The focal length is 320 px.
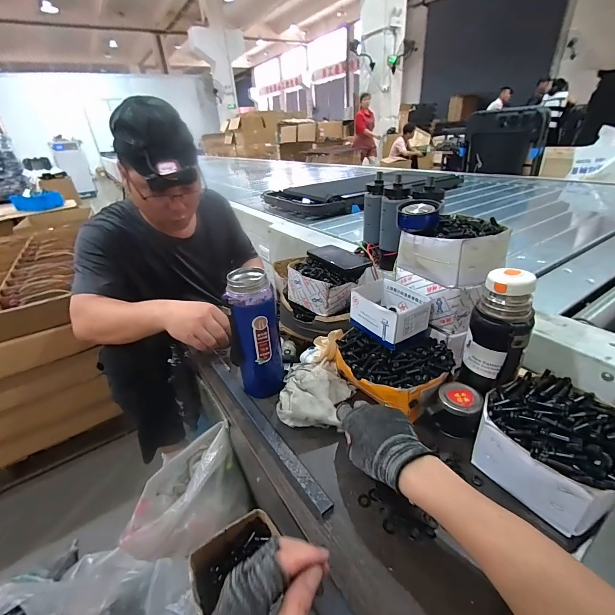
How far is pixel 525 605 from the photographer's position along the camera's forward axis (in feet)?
0.836

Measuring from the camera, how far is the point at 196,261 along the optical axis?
96.9 cm

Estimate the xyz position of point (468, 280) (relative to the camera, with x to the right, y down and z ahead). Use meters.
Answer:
(0.255, -0.042, 0.498)

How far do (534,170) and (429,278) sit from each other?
6.735 ft

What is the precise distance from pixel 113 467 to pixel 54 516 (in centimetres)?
20.6

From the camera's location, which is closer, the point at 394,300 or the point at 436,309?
the point at 436,309

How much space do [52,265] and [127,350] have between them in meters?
0.797

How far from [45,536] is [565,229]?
2005 mm

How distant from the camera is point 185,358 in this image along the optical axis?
27.39 inches

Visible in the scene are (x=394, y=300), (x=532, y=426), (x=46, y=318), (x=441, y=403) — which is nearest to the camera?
(x=532, y=426)

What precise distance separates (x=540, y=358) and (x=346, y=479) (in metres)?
0.437

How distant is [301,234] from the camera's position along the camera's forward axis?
122.9 cm

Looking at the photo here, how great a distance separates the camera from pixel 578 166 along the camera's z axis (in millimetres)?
1825

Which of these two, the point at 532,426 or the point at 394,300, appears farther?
the point at 394,300

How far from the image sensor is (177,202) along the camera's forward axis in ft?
2.523

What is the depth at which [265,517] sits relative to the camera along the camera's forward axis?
0.566 metres

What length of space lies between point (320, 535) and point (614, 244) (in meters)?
1.165

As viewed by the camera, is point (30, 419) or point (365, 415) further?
point (30, 419)

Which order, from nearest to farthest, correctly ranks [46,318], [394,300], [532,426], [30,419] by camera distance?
[532,426], [394,300], [46,318], [30,419]

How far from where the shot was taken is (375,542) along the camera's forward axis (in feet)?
1.184

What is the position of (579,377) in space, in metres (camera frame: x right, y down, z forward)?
(0.453, 0.117, 0.526)

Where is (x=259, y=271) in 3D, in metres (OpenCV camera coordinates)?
(-0.078, -0.057, 0.506)

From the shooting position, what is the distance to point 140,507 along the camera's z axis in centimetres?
63.9
